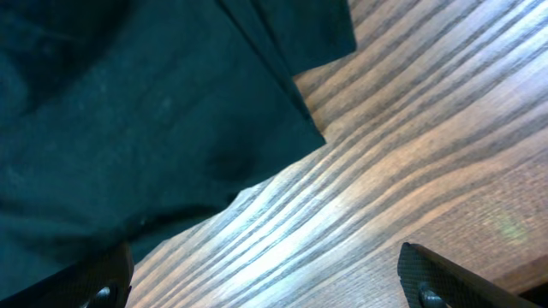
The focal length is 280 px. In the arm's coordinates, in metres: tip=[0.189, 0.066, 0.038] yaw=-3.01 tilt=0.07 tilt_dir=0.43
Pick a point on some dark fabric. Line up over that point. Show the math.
Dark fabric: at (134, 151)
Going straight down, the gripper lands at: (278, 177)
Error right in the image ≈ -0.073 m
Error up in the image ≈ 0.013 m
Image right, in the arm's axes = (cos(yaw), sin(yaw)) = (cos(-3.01), sin(-3.01)) = (-0.991, -0.131)
Image up, in the arm's axes = (-sin(yaw), cos(yaw)) = (0.131, -0.991)
Move = error right × image right + error up × image up = -0.073 × (-0.991, -0.131) + 0.013 × (0.131, -0.991) = (0.074, -0.003) m
Target = tip + move = (0.189, 0.066) + (0.074, -0.003) = (0.263, 0.063) m
Length of the move = √(0.074² + (-0.003)²) = 0.074 m
Lined up before the move (within 0.02 m)? 0.074 ≥ 0.02, so no
